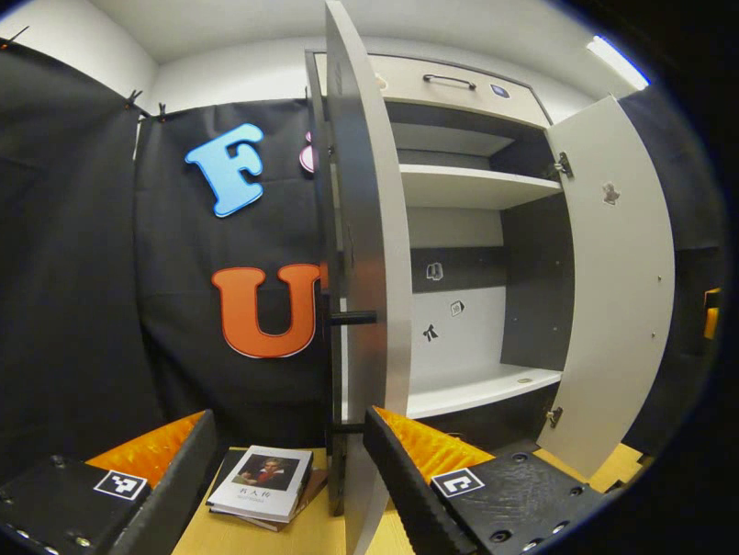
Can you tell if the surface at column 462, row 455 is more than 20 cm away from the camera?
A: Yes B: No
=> B: No
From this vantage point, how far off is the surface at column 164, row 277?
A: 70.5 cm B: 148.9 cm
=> A: 70.5 cm
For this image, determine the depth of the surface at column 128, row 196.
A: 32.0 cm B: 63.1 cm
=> B: 63.1 cm
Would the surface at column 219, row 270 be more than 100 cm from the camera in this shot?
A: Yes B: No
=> B: No
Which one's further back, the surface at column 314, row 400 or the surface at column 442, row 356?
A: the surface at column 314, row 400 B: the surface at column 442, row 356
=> A: the surface at column 314, row 400
